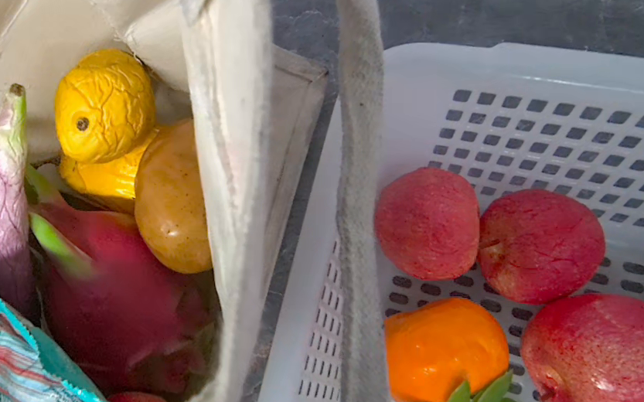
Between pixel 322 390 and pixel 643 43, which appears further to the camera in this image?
pixel 643 43

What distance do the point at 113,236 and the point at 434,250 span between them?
6.34 inches

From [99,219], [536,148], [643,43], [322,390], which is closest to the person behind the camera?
[99,219]

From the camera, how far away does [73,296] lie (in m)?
0.221

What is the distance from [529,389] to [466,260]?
82 mm

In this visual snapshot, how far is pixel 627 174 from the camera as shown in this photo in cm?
30.3

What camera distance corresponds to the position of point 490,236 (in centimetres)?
30.9

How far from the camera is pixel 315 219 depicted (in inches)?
9.69

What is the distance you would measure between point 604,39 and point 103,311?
341mm

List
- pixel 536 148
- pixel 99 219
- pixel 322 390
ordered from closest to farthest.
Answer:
1. pixel 99 219
2. pixel 322 390
3. pixel 536 148

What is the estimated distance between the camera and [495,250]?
30.9 cm

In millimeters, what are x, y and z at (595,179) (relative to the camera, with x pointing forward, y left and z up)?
(310, -128, 9)

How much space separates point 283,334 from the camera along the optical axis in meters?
0.232

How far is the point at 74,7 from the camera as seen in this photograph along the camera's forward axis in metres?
0.222

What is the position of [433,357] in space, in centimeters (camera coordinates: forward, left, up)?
(26.7, -4.7, -6.9)

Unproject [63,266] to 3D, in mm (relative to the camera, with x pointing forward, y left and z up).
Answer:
(218, 118, -28)

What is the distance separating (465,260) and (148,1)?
19.6 cm

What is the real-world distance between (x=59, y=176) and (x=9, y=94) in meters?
0.053

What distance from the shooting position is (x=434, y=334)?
0.887 ft

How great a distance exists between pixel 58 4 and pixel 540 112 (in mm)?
227

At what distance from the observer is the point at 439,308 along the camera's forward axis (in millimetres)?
281
